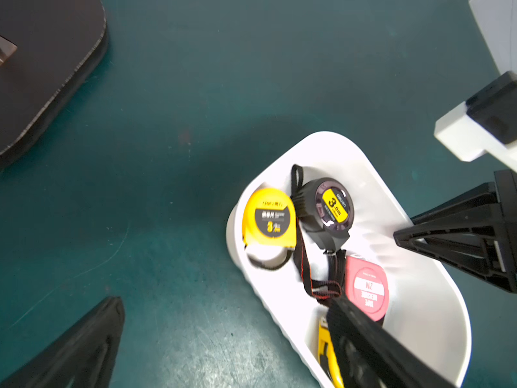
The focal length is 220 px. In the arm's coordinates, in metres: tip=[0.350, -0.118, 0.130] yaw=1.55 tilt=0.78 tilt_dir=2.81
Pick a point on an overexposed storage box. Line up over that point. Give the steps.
Overexposed storage box: at (336, 137)
Spot straight below the gripper: (190, 280)
Gap right in the image ≈ 0.119 m
Gap up in the image ≈ 0.118 m
Image right, in the arm's axes = (cos(yaw), sin(yaw)) = (cos(1.55), sin(1.55)) = (0.021, 1.000)
Image up, in the arm's axes = (-sin(yaw), cos(yaw)) = (-1.000, 0.021)
Move = gap right × image right + gap up × image up = 0.119 × (0.021, 1.000) + 0.118 × (-1.000, 0.021) = (-0.116, 0.121) m
Target = tip + move = (0.350, -0.118) + (-0.116, 0.121) = (0.234, 0.003) m
Distance to move = √((-0.116)² + 0.121²) = 0.168 m
Lined up before the move (within 0.02 m)? 0.168 ≥ 0.02, so no
